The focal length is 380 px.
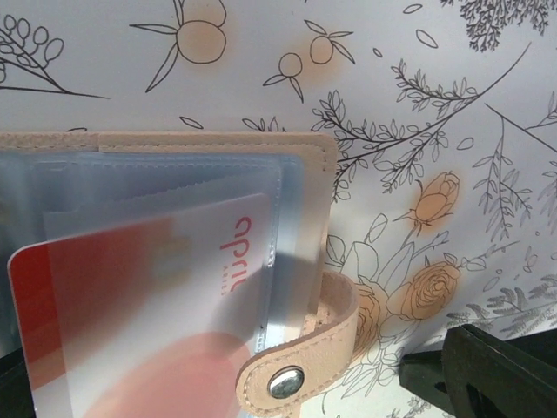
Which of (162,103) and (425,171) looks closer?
(162,103)

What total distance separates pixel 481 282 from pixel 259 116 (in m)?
0.123

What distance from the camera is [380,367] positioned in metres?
0.155

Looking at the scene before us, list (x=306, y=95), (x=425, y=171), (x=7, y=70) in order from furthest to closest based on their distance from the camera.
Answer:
1. (x=425, y=171)
2. (x=306, y=95)
3. (x=7, y=70)

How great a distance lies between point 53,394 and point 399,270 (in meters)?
0.109

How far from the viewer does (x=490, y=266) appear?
0.517 ft

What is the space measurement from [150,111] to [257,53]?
0.028m

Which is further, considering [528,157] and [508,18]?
[528,157]

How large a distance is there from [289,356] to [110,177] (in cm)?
5.8

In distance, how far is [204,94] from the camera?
0.086m

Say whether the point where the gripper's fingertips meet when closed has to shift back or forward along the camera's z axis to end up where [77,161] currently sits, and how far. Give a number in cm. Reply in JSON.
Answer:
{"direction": "back", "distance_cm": 2.0}

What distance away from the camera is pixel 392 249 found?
13.1 centimetres

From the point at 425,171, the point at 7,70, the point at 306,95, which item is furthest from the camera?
the point at 425,171

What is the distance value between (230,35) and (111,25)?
25 millimetres

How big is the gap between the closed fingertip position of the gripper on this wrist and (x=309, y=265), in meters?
0.023

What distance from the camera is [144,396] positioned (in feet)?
0.275

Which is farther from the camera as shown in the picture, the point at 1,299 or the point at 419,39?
the point at 419,39

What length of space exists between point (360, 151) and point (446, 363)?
6.0cm

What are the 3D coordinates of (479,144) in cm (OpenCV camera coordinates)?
(6.7, -2.2, 12.8)

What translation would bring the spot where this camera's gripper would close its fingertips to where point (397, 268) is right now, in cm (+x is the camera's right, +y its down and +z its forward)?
(4.4, -1.3, 4.0)

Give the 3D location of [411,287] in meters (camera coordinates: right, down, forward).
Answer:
(0.049, 0.029, 0.143)

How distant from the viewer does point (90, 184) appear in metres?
0.077

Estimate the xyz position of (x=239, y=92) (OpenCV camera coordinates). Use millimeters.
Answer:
(-9, -28, 90)

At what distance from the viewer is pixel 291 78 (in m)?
0.093

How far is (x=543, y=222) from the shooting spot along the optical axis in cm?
16.1

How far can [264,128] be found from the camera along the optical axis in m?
0.095

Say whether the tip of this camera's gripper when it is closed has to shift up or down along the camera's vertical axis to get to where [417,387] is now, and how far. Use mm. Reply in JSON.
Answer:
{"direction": "down", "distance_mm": 39}
